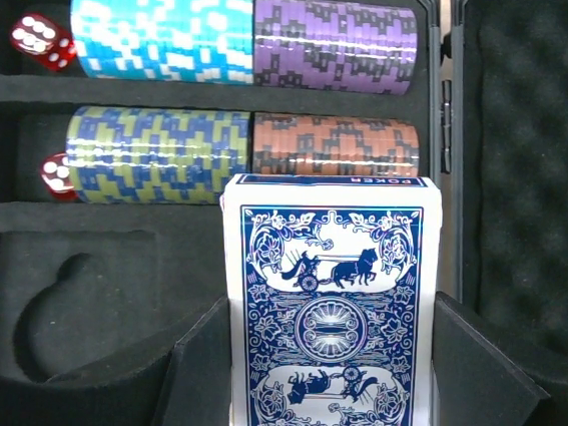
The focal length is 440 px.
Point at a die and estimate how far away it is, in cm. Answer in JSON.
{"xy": [39, 37], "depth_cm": 18.0}
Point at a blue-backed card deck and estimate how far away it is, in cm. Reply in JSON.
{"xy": [331, 238], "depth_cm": 13.0}
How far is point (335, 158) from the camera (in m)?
0.176
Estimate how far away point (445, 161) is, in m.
0.200
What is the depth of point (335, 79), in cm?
18.7
